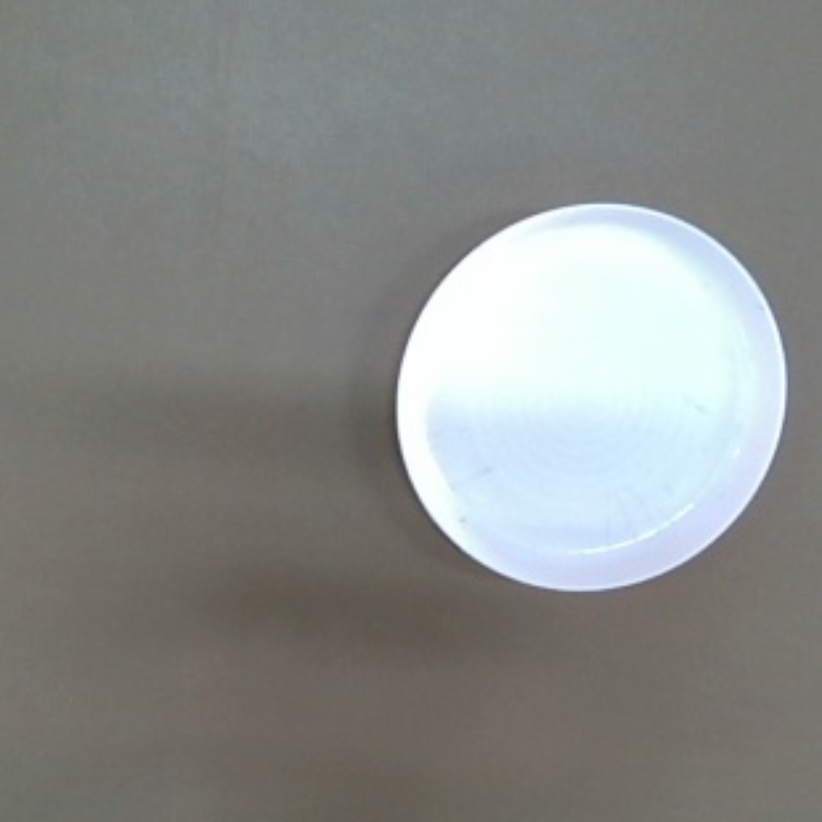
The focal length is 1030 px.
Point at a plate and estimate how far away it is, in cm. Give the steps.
Position in the image: (592, 369)
Opposite edges: (399, 397), (783, 397)
Apparent size = 783 - 399 = 384 px
Physical size ≈ 18.6 cm
Depth = focal length * physical size / apparent size = 1030 * 18.6 / 384 = 49.9 cm
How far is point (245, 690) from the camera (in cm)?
54.2
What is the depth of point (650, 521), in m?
0.518
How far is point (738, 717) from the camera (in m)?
0.555
